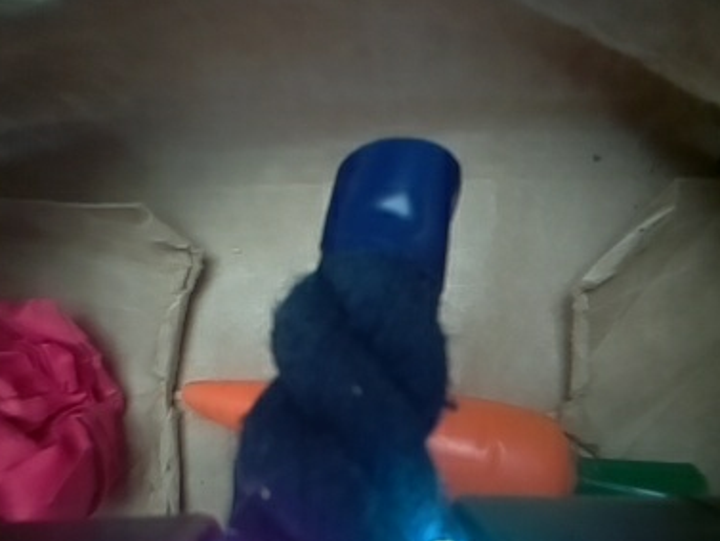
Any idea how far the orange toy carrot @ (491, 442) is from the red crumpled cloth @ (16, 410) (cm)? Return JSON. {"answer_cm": 10.3}
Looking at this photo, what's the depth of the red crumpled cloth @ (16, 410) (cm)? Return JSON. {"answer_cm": 12.4}
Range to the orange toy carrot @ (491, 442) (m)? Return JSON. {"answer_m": 0.139}
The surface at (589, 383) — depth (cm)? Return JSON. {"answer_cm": 16.6}
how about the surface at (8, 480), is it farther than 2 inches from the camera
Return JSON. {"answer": true}
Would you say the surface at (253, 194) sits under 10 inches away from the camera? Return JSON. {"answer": true}
